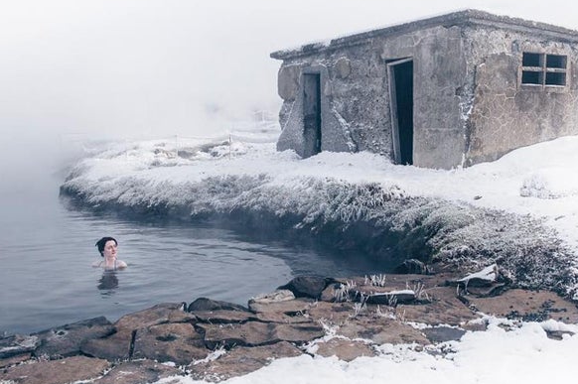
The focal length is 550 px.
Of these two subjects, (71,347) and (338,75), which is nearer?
(71,347)

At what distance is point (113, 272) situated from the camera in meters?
9.14

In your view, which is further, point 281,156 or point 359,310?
point 281,156

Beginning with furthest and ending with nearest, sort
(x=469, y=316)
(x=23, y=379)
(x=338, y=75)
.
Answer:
(x=338, y=75) > (x=469, y=316) > (x=23, y=379)

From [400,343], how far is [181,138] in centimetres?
2817

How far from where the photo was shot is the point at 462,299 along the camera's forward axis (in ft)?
19.5

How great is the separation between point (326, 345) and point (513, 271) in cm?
291

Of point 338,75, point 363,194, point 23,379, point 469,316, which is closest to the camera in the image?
point 23,379

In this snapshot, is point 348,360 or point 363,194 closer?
point 348,360

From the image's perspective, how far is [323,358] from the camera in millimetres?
4437

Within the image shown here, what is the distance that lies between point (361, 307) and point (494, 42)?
25.1 ft

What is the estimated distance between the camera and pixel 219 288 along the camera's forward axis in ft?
26.9

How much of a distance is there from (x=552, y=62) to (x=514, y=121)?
207cm

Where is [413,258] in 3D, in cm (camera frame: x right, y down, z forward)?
(188, 100, 827)

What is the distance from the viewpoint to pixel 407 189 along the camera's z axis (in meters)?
10.1

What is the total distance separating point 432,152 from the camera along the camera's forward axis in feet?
37.8

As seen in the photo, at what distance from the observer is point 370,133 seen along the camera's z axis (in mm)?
13126

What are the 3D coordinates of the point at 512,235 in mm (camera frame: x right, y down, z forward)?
(2936, 572, 7112)

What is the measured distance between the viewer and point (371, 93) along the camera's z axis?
1295cm

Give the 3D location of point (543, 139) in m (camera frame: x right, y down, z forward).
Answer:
(5.68, -1.17, 12.05)

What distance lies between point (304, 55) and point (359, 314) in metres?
10.8

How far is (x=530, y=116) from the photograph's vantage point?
1172cm

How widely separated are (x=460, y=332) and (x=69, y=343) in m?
3.52
